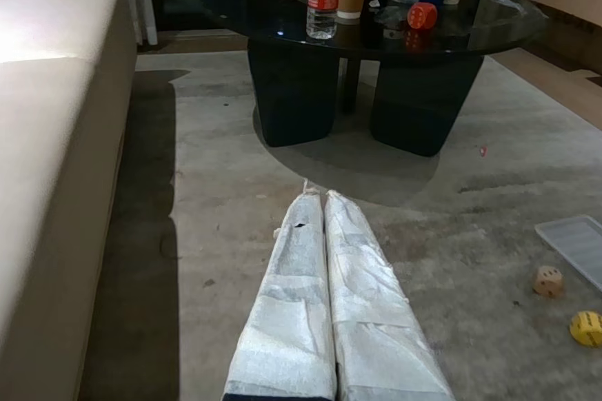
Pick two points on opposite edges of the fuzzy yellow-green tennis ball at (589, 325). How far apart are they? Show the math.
Real size ≈ 6.9 cm
Edges: (589, 311), (589, 346)
Size in pixels = 346 - 311 = 35 px
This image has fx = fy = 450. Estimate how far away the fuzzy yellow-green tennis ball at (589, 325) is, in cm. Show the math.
Depth = focal length · real size / size in pixels = 450 · 6.9 / 35 = 88.7 cm
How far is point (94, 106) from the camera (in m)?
0.85
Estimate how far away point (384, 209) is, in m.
1.23
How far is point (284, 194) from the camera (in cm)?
127.1
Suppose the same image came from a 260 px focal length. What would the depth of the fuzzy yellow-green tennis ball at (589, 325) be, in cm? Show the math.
Depth = focal length · real size / size in pixels = 260 · 6.9 / 35 = 51.3 cm
